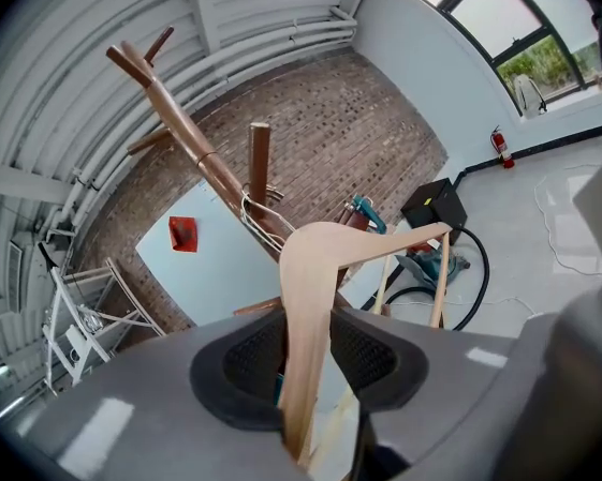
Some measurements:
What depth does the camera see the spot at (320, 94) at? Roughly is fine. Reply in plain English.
128 centimetres from the camera.
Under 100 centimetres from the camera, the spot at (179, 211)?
yes
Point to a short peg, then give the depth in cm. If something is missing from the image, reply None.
(259, 159), 12 centimetres
